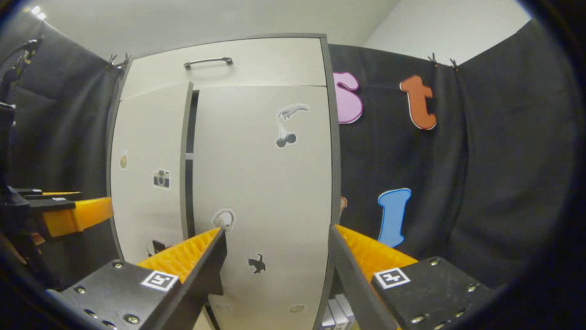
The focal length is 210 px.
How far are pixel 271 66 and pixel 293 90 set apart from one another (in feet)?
0.272

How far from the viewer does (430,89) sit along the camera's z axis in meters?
0.688

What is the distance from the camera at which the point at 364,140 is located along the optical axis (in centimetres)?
69.9

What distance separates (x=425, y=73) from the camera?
2.299 ft

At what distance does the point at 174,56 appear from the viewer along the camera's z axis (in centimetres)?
36.1

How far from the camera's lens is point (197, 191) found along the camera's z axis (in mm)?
331

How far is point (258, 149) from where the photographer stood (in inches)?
13.44

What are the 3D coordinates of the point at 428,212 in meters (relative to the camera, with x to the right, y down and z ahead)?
(0.581, 0.244, 0.708)

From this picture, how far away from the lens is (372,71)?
0.705 m

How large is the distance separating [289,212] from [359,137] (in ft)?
1.576

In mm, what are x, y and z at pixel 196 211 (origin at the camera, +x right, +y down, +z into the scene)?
(-171, 99, 328)

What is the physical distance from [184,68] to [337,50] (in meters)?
0.649

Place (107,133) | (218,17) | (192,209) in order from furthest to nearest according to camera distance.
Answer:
(218,17)
(107,133)
(192,209)

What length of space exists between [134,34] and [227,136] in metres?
2.101

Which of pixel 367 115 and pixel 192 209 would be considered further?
pixel 367 115

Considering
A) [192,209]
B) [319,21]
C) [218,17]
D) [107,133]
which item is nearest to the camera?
[192,209]

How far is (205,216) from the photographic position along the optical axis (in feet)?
1.078

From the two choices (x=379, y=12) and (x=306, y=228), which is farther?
(x=379, y=12)

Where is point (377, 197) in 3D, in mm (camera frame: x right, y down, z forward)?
(320, 146, 715)

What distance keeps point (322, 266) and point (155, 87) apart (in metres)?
0.562

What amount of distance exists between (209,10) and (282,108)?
1.766 m

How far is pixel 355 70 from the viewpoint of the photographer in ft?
2.314

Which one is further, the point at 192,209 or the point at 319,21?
the point at 319,21
